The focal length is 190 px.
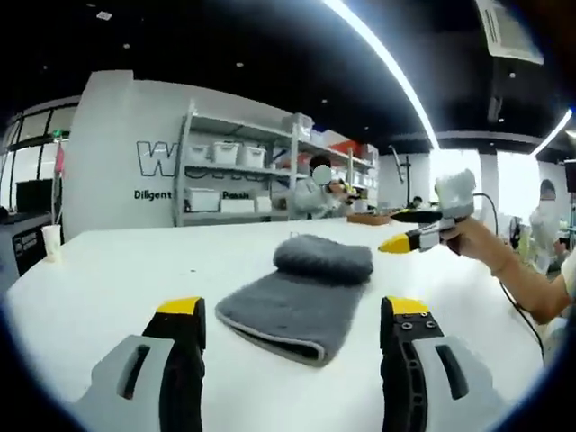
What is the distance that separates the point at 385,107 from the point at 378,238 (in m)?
3.41

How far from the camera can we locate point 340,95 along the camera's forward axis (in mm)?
2733

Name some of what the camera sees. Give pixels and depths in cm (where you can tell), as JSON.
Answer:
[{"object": "paper cup", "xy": [52, 239]}, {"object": "grey towel", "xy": [301, 292], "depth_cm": 27.4}, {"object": "white table", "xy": [117, 279]}]

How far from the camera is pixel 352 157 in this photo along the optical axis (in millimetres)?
3626

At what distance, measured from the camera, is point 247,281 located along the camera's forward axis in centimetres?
32.8

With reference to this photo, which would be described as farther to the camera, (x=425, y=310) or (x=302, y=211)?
(x=302, y=211)

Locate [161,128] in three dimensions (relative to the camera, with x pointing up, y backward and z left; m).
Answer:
(1.162, -1.914, 1.729)

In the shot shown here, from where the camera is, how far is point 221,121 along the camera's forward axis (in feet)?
6.48

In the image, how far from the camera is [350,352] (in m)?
0.15

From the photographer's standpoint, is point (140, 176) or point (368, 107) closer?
point (140, 176)

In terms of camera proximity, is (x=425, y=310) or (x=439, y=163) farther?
(x=439, y=163)

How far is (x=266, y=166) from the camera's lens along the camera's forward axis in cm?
307.3

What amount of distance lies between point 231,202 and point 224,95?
175.6 centimetres

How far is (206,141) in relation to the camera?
2.36m

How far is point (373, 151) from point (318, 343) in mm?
5623

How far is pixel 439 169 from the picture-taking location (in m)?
4.35

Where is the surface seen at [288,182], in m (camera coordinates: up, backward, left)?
(0.589, -3.353, 0.051)

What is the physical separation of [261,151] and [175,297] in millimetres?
2262
